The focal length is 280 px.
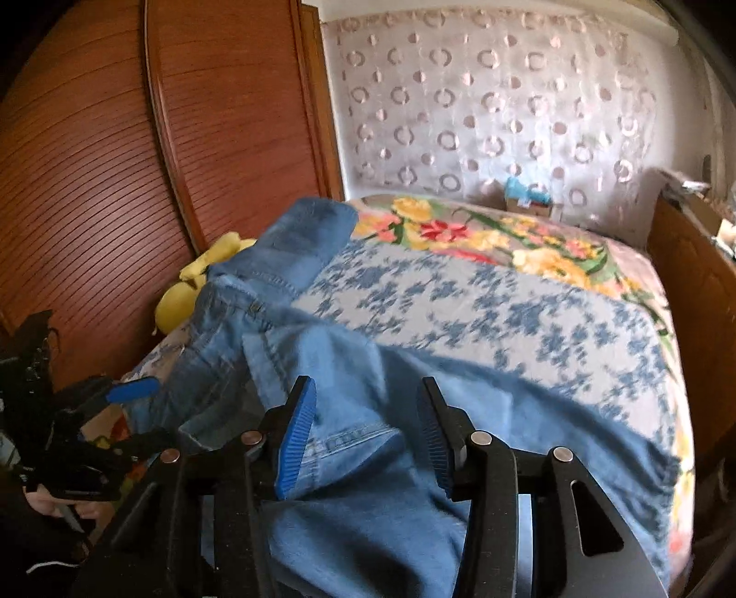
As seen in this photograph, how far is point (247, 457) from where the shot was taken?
0.069 metres

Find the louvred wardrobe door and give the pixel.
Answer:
(114, 183)

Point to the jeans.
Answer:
[359,460]

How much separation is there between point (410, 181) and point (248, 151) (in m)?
1.423

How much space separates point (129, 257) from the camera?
1.970 ft

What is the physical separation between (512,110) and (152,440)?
6.948 ft

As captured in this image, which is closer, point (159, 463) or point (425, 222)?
point (159, 463)

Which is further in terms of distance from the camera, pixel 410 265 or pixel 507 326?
pixel 410 265

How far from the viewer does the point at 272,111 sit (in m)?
0.850

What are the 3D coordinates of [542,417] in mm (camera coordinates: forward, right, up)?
(247, 190, -107)

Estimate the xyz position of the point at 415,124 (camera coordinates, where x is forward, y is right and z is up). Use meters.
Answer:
(1.647, 0.359, 1.336)

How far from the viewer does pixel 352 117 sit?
1.786m

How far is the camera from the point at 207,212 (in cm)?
78.6

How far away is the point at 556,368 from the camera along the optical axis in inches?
11.84

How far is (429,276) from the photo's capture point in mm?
466

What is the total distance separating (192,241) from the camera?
76.9 cm

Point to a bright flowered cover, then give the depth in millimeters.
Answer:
(460, 235), 1023 millimeters

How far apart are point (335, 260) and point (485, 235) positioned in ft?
2.487

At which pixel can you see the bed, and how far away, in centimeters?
(505,313), 38.5 centimeters

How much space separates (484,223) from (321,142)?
820 mm

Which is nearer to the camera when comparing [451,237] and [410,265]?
[410,265]
